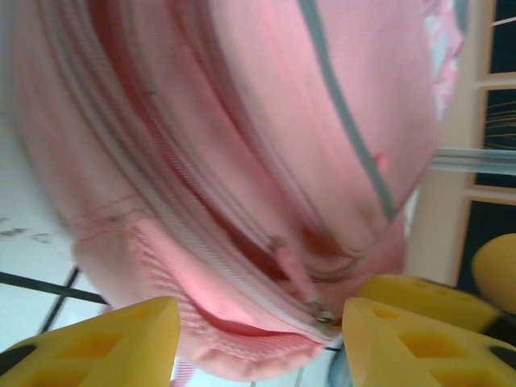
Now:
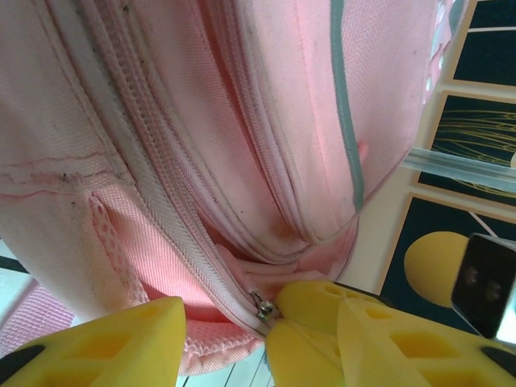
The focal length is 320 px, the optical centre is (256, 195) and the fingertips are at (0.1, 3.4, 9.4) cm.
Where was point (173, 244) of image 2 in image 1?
[203, 262]
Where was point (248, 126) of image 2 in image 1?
[260, 159]
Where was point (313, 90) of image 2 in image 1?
[314, 119]
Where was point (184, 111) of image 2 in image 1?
[208, 157]
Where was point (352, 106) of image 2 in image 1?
[358, 128]
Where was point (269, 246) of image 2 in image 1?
[310, 264]
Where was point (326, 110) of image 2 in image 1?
[332, 133]
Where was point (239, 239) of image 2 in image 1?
[279, 261]
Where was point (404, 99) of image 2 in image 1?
[412, 111]
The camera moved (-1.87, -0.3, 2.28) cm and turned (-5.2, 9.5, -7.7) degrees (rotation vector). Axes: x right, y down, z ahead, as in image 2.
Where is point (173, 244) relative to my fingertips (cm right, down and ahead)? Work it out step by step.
Same point in image 1: (203, 262)
Lens distortion: small
Without the rotation = (203, 262) rotated by (5.2, -9.5, 7.7) degrees = (141, 223)
Disparity in x = 141 - 173 = -32 px
Pixels from centre = 141 - 256 = -115 px
Depth = (focal length * move right - pixels from centre * move ahead) / disparity = (320 * (-1.87) - (-115) * 2.28) / (-32) = (-598.4 - (-262.2)) / (-32) = -336.2 / (-32) = 10.5 cm
Right of the camera = (x - centre x) * depth / focal length = (173 - 256) * 10.5 / 320 = -2.7 cm
Down from the camera = (y - centre y) * depth / focal length = (244 - 195) * 10.5 / 320 = 1.6 cm
From the fingertips = (right, down, depth) - fingertips = (-2.7, 1.6, 10.5) - (0.1, 3.4, 9.4) = (-2.8, -1.8, 1.1) cm
Between the fingers? no
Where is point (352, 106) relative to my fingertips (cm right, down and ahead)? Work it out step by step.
Same point in image 1: (358, 128)
Lens distortion: small
Without the rotation = (358, 128) rotated by (5.2, -9.5, 7.7) degrees = (313, 111)
Disparity in x = 313 - 352 = -39 px
Pixels from centre = 313 - 256 = 57 px
Depth = (focal length * move right - pixels from centre * move ahead) / disparity = (320 * (-1.87) - 57 * 2.28) / (-39) = (-598.4 - 129.96) / (-39) = -728.36 / (-39) = 18.7 cm
Right of the camera = (x - centre x) * depth / focal length = (352 - 256) * 18.7 / 320 = 5.6 cm
Down from the camera = (y - centre y) * depth / focal length = (106 - 195) * 18.7 / 320 = -5.2 cm
From the fingertips = (right, down, depth) - fingertips = (5.6, -5.2, 18.7) - (0.1, 3.4, 9.4) = (5.5, -8.6, 9.3) cm
Between the fingers? no
